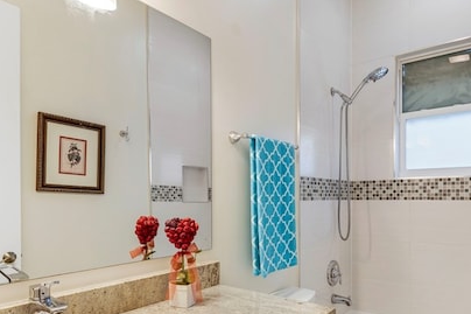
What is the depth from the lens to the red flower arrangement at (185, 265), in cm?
110.4
